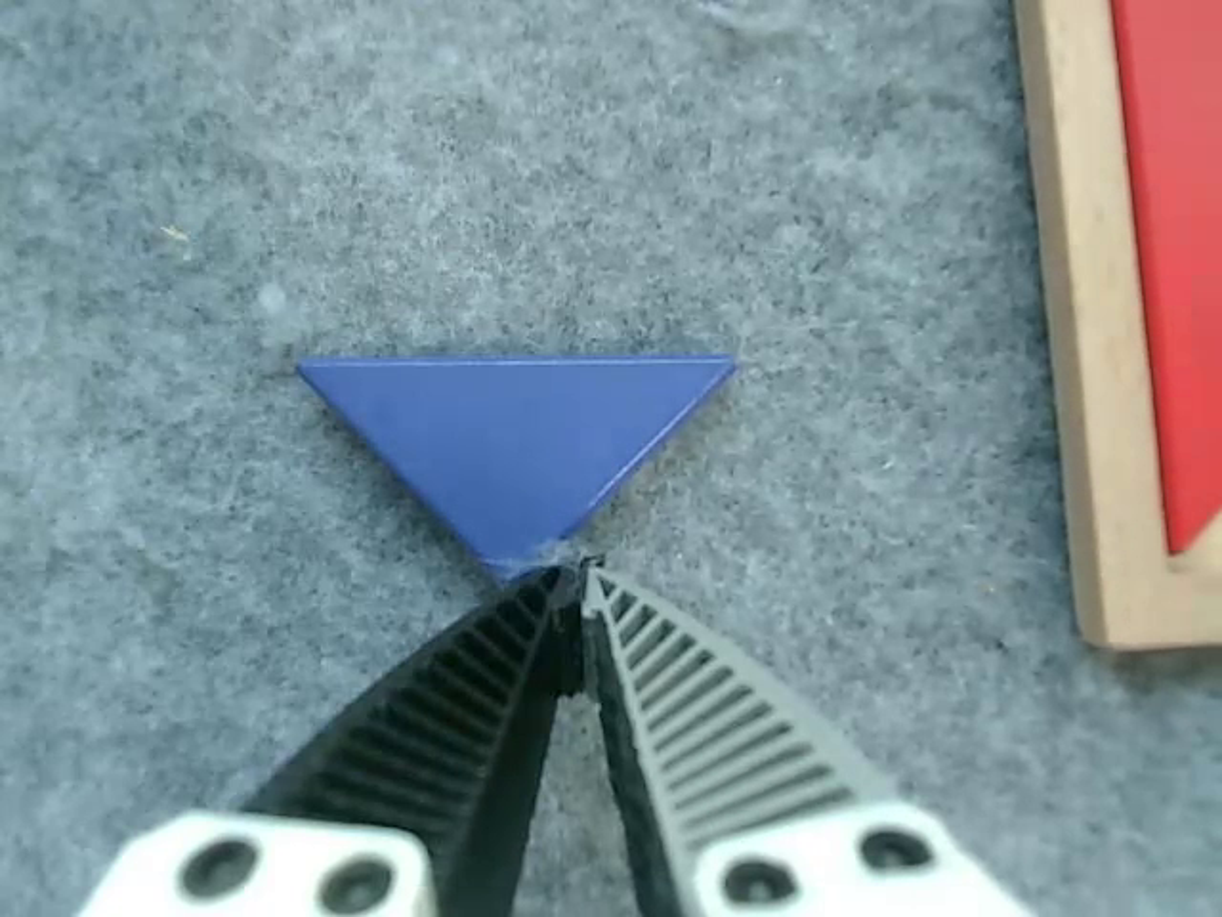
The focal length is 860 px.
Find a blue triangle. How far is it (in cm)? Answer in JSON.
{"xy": [514, 432], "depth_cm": 12.1}
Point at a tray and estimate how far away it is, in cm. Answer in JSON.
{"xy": [1068, 384], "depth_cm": 11.9}
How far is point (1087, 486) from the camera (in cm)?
11.6
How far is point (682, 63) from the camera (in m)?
0.13
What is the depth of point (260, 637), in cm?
12.8
